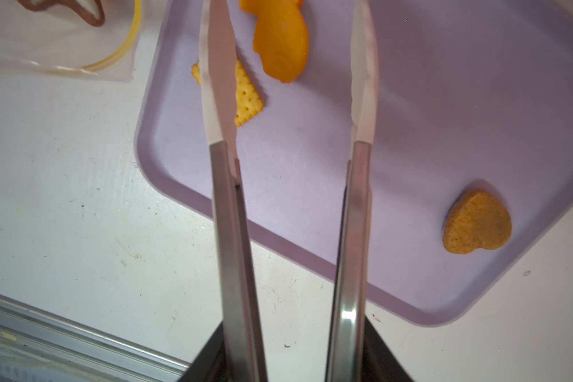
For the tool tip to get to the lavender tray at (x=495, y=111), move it 14.4 cm to the right, 6.6 cm up and 10.4 cm forward.
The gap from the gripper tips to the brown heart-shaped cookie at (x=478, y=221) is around 16.6 cm.
